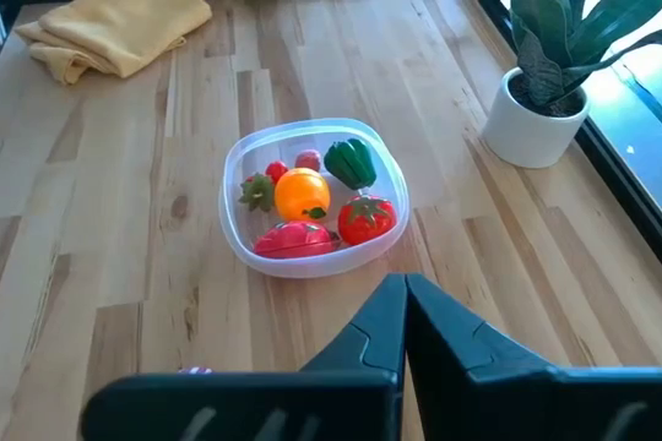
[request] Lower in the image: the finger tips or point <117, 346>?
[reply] point <117, 346>
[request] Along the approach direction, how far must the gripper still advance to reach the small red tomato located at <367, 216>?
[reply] 256 mm
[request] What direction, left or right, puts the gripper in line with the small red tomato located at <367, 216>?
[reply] left
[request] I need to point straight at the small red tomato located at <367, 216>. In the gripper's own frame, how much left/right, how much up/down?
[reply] left: 11 mm / down: 70 mm
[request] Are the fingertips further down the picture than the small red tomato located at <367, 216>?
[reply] yes
